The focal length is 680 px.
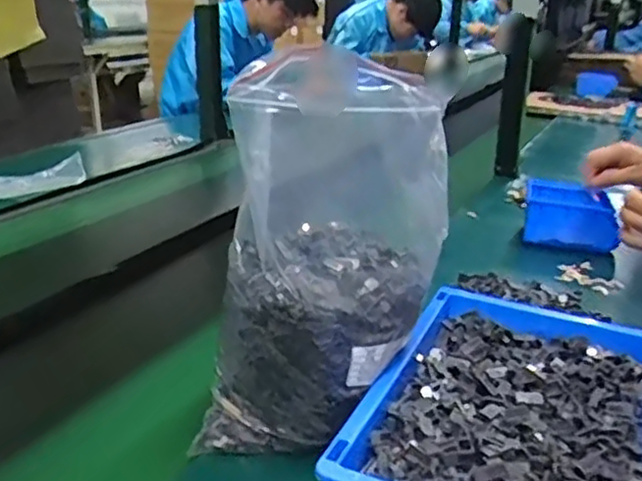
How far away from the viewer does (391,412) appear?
52.0 cm

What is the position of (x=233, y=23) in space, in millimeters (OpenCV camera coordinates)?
(-284, -703, 2194)

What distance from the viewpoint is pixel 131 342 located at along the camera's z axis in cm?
62.7

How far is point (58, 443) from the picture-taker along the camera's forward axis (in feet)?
1.879

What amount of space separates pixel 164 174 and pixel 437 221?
85.3 cm

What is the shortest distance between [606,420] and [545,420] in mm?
48

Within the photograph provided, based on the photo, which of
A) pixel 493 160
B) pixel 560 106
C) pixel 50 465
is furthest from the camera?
pixel 560 106

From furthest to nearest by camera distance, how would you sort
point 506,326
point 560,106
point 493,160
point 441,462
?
point 560,106 > point 493,160 > point 506,326 > point 441,462

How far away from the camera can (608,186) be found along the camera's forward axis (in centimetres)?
107.9

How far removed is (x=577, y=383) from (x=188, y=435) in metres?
0.325

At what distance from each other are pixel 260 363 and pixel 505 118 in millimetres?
933

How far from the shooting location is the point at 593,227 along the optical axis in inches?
38.03

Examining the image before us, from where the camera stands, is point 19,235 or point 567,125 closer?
point 19,235

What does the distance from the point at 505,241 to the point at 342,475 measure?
2.364ft

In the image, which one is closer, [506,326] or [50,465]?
[50,465]

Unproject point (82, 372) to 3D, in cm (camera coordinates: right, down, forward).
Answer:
(-21.9, 12.1, 62.4)

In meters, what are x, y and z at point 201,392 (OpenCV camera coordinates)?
(-0.099, 0.126, 0.563)

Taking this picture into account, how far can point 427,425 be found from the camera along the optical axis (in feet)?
1.662

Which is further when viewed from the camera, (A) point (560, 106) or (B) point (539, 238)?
(A) point (560, 106)

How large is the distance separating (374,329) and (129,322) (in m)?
0.275

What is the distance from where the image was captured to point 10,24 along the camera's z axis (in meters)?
1.068

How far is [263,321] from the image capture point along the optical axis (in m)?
0.490

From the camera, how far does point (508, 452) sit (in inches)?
19.16
